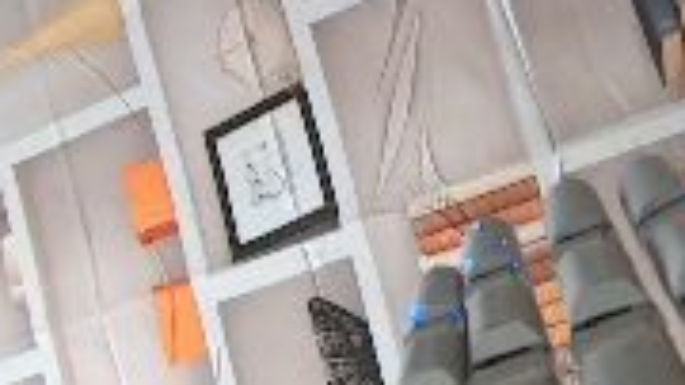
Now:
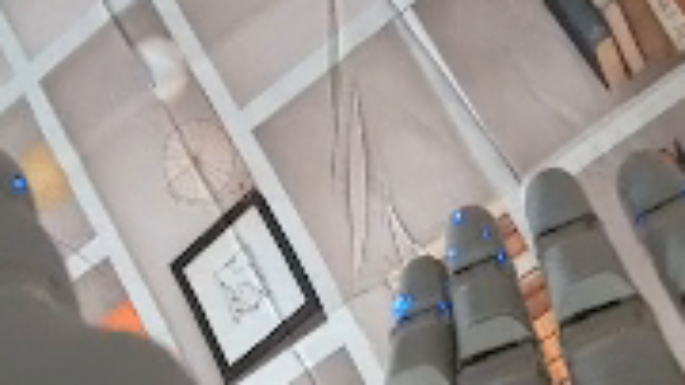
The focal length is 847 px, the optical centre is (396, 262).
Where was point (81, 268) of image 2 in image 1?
[117, 116]
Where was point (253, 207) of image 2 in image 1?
[294, 101]
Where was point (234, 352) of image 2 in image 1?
[247, 233]
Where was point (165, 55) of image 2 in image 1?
out of view
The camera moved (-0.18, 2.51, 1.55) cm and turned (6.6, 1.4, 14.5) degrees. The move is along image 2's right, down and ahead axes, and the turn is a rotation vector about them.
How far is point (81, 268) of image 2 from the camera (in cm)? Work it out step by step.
Same point in image 1: (117, 116)
Lens distortion: small, but non-square pixels can throw off triangulation
Depth ≈ 70.8 cm
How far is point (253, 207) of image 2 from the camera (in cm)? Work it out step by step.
Same point in image 1: (294, 101)
Lens distortion: small, but non-square pixels can throw off triangulation
Depth ≈ 67.0 cm
